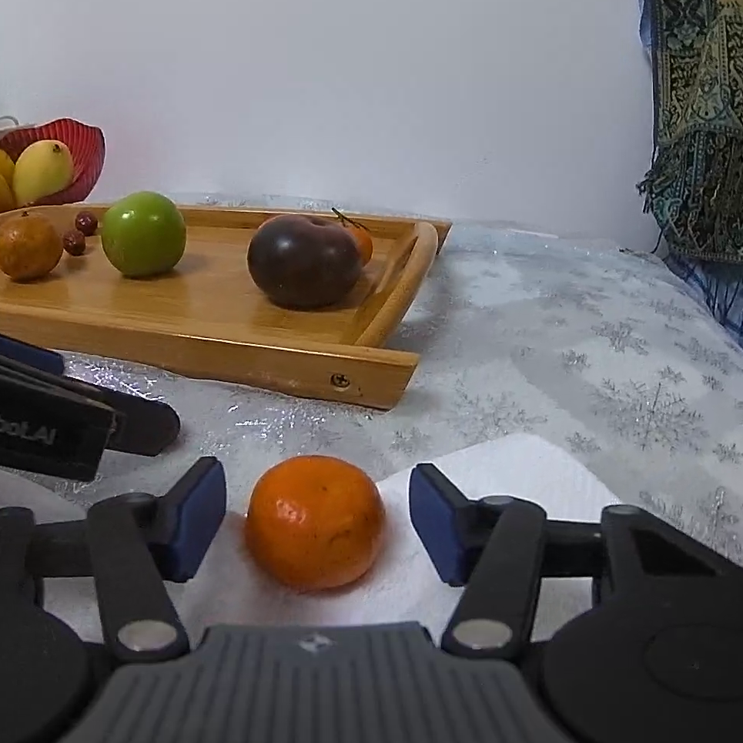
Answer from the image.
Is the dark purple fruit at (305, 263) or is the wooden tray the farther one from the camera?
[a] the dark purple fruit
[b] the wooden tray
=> [a] the dark purple fruit
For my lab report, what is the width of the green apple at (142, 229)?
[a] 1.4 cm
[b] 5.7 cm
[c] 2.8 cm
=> [b] 5.7 cm
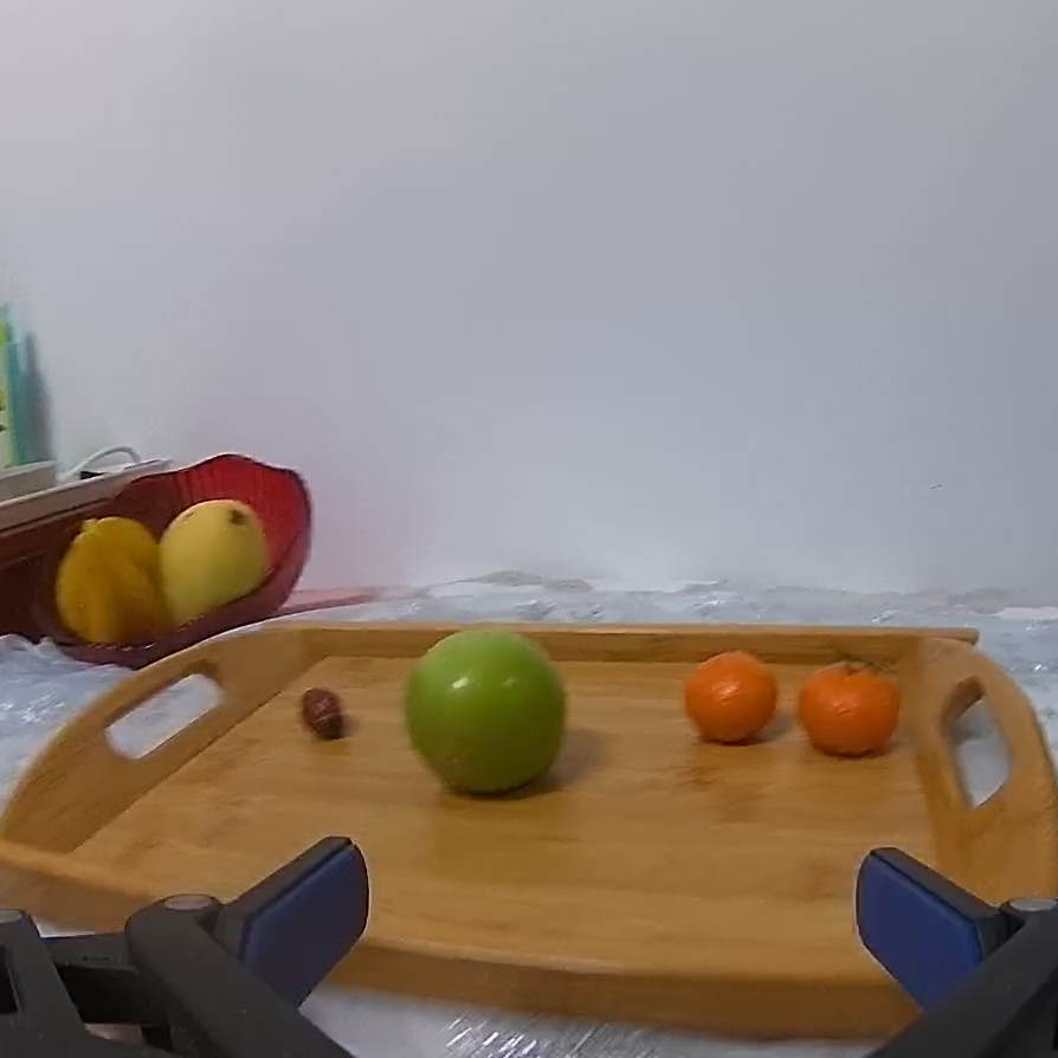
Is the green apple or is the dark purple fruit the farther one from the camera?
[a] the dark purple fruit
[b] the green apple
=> [a] the dark purple fruit
